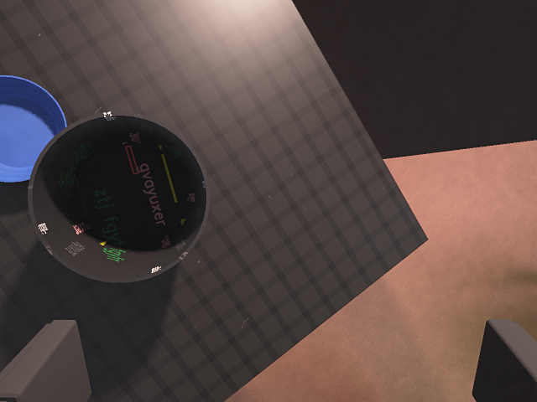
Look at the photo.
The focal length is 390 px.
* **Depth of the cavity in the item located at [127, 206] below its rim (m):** 0.107
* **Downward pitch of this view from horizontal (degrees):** 75
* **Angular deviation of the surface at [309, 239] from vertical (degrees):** 90
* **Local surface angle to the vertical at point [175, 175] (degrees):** 90
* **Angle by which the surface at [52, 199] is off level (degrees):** 87
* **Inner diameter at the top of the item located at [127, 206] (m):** 0.117
